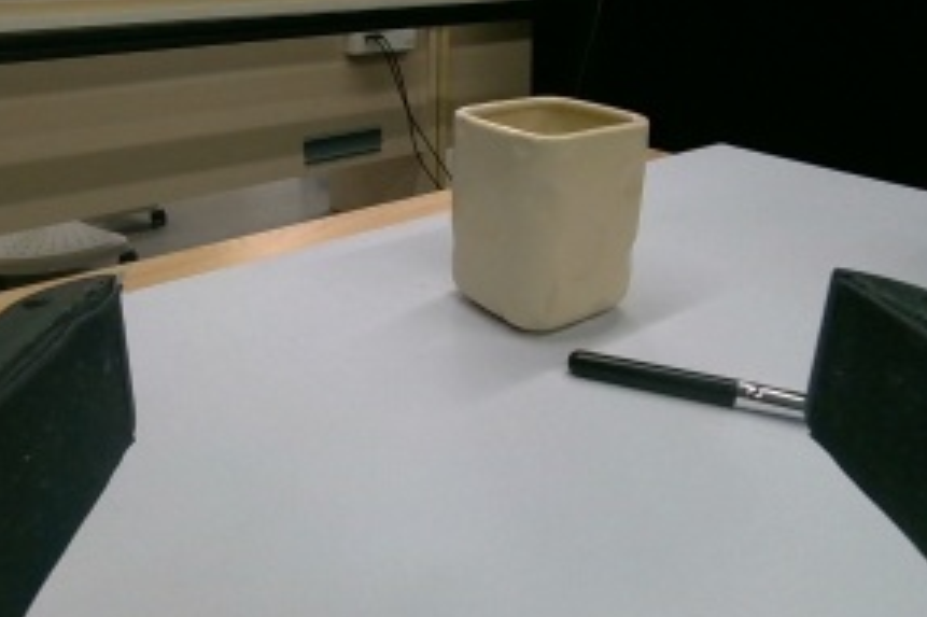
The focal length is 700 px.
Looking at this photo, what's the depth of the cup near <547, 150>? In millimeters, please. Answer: 323 millimeters
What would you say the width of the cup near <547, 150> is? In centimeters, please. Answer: 9.5 centimeters
